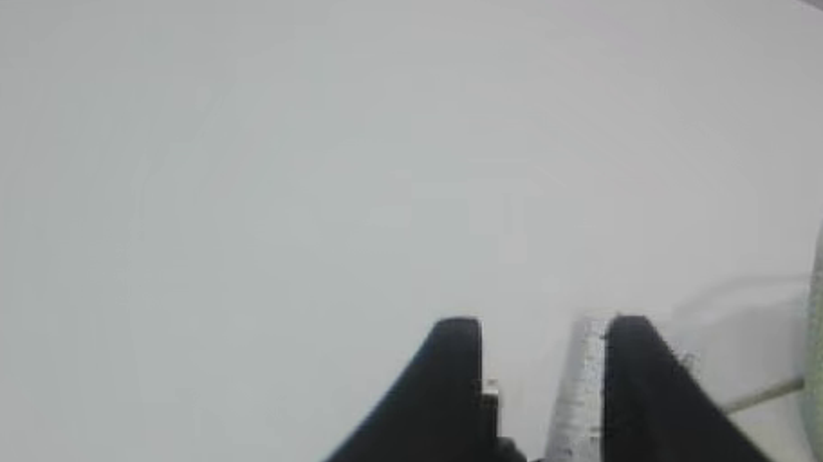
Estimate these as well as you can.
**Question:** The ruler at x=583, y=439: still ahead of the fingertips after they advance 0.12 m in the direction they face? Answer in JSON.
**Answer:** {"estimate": false}

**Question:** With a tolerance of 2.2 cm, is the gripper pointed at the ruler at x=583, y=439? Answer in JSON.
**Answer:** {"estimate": false}

